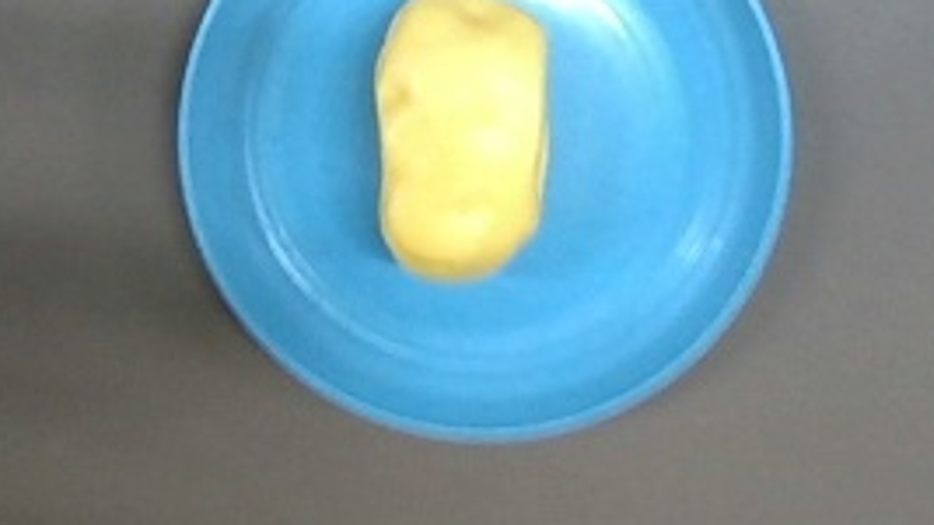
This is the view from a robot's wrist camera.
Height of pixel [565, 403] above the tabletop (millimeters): 18
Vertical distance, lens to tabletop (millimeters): 452
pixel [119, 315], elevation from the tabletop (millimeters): 0
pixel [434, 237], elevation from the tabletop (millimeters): 52
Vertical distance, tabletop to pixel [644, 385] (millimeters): 22
